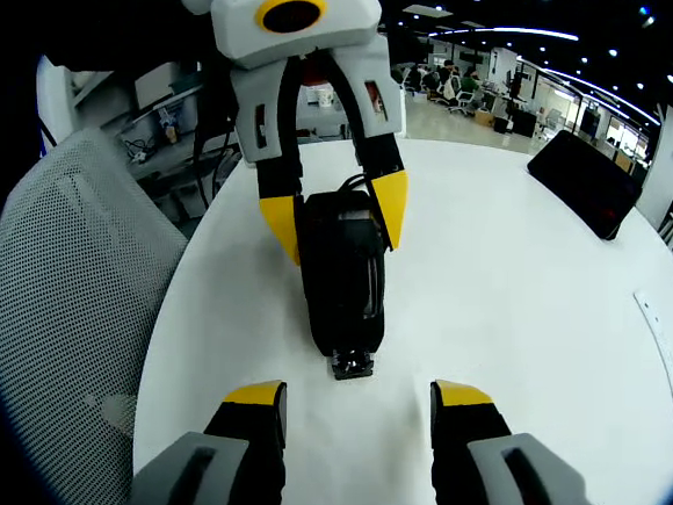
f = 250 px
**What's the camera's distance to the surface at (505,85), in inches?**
Roughly 121.0 in from the viewpoint.

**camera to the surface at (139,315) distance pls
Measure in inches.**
Depth: 7.0 in.

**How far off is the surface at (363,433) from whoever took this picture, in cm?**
It's about 11.3 cm away.

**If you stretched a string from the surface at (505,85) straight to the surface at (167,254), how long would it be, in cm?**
Approximately 551.5 cm.

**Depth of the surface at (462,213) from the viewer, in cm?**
Roughly 26.2 cm.

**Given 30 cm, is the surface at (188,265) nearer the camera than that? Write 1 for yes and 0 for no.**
1

